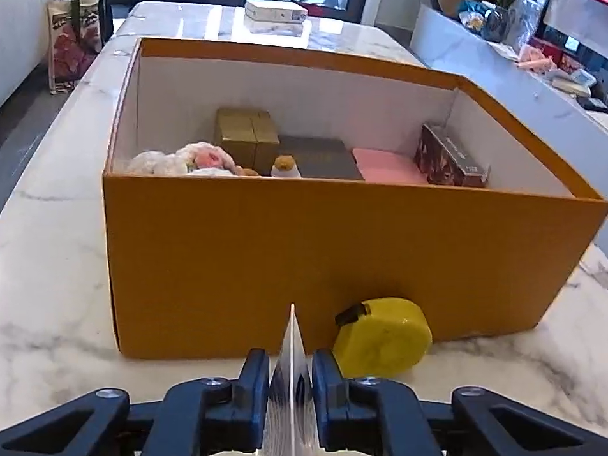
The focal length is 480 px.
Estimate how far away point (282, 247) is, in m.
0.23
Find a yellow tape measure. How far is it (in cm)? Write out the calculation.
Position in the image: (381, 341)
Edge pixels: (335, 338), (432, 338)
Size in the image = 432 - 335 = 97 px
Actual size ~ 5.4 cm
Depth = focal length * actual size / size in the image = 480 * 5.4 / 97 = 26.7 cm
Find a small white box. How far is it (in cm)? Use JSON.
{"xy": [274, 11], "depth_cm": 91.0}
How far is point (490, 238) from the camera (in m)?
0.25
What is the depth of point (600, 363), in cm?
31.5
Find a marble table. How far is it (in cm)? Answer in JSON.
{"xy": [38, 332], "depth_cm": 25.4}
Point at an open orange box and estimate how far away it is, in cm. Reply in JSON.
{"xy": [332, 261], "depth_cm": 24.2}
